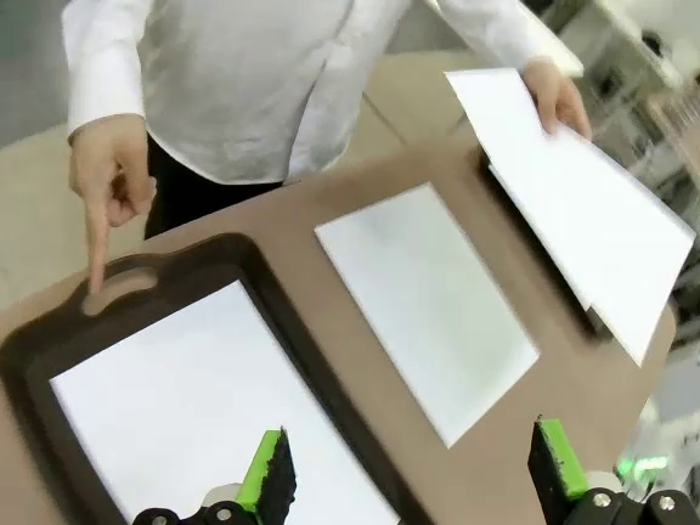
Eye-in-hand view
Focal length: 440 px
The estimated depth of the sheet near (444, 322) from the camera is 0.543 m.
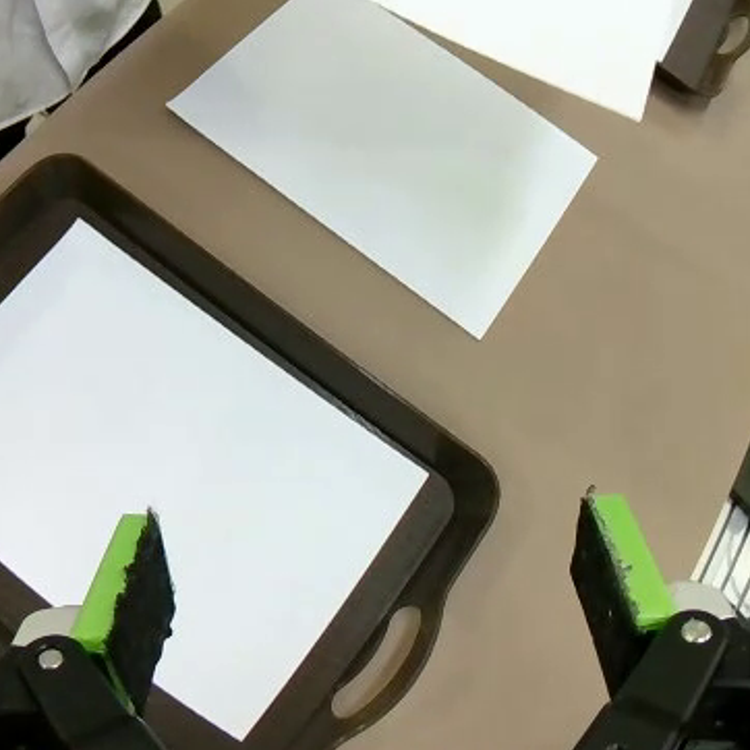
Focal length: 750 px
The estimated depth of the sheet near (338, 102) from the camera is 0.587 m.
